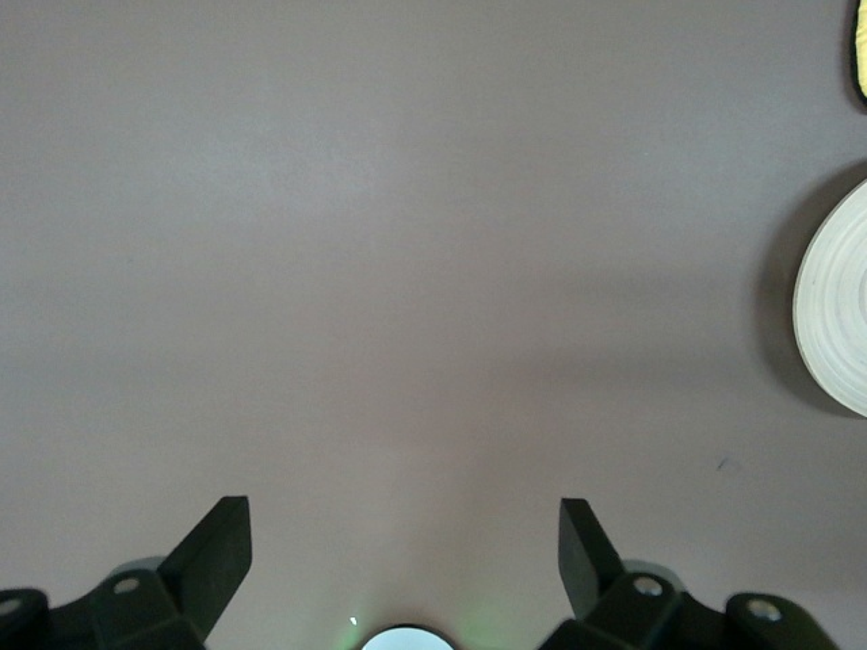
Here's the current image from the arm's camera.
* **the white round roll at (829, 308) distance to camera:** 56 cm.
